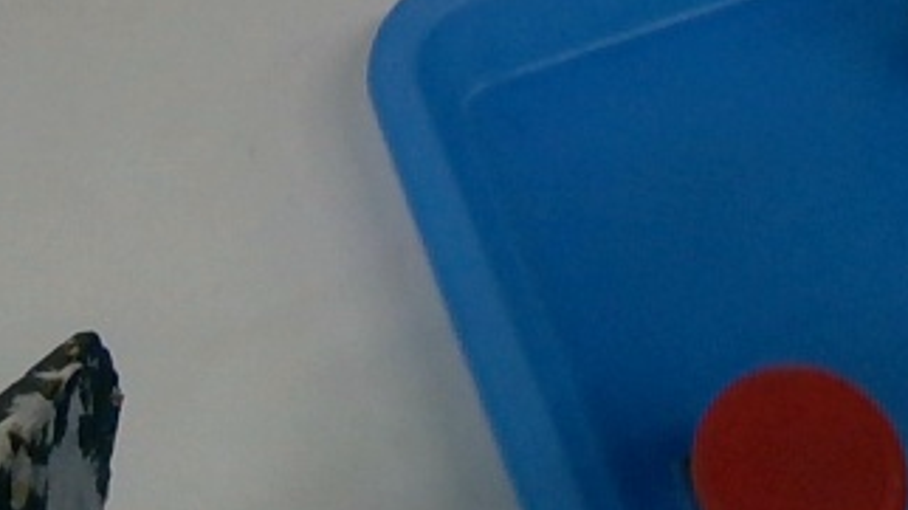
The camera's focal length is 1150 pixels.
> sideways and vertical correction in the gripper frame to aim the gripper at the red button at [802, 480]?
46 millimeters to the right and 89 millimeters down
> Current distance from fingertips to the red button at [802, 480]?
~122 millimeters
